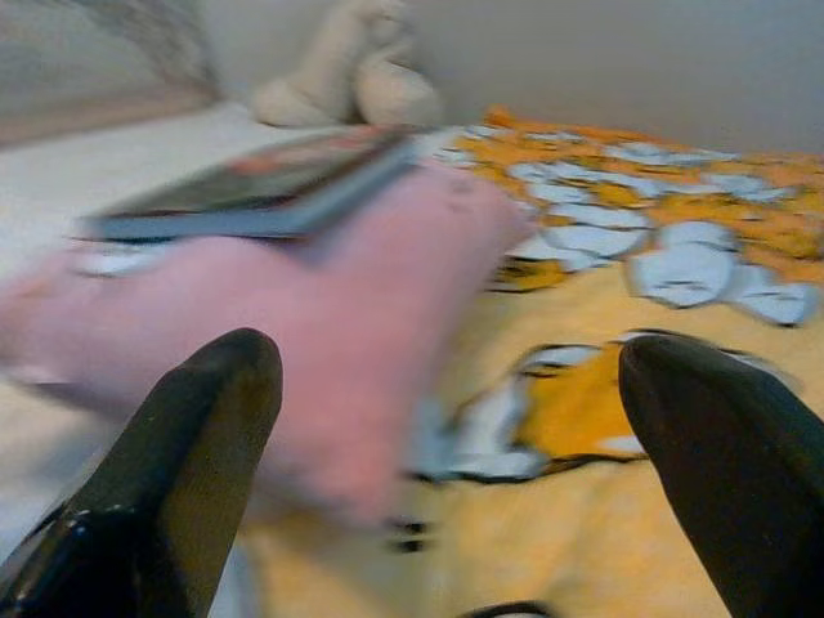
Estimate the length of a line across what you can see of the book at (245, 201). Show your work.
Actual size ≈ 21.4 cm
Endpoints: (92, 239), (413, 161)
Size in pixels = √((413 - 92)² + (239 - 161)²) = 330 px
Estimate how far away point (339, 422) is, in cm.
20.5
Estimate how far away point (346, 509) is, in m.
0.19
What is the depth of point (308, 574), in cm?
22.2
